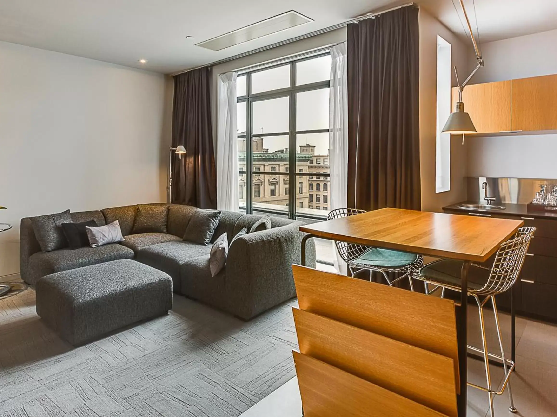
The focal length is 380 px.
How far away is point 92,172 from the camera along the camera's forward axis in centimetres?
515

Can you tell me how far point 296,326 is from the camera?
6.07 ft

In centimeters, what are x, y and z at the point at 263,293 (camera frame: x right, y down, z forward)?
(-13, 74, 334)

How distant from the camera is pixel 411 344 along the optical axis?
4.95 feet

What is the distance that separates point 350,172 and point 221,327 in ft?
6.22

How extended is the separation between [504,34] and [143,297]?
4.32m

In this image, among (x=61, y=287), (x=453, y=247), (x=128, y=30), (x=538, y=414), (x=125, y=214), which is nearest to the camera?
(x=453, y=247)

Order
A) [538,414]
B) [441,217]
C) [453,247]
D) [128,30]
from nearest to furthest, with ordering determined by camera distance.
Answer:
1. [453,247]
2. [538,414]
3. [441,217]
4. [128,30]

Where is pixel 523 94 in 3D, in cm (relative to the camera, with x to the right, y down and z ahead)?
(222, -103, 335)

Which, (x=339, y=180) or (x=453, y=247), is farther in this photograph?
(x=339, y=180)

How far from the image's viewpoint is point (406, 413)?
1528 mm

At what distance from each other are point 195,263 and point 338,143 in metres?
1.89

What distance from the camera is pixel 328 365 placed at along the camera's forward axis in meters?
1.73

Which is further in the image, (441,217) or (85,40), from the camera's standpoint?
(85,40)

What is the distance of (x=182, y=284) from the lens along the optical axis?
152 inches

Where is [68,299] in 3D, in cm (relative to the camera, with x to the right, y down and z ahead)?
(-156, 68, 288)

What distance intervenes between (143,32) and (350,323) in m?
3.70

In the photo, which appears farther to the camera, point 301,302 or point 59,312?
point 59,312

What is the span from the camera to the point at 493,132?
354cm

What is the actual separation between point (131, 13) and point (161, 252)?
2.34m

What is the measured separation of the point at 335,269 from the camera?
13.5 feet

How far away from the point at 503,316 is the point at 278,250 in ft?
6.84

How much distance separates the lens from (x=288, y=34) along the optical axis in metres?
4.06
